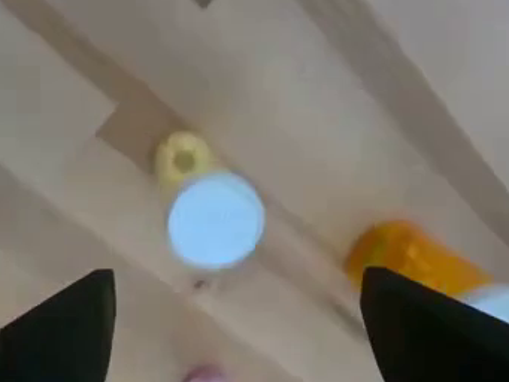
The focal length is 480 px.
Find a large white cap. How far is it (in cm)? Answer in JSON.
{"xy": [215, 217], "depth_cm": 12.6}
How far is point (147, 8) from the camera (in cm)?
16.0
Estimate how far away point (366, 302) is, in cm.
10.5
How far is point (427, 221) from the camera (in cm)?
21.1
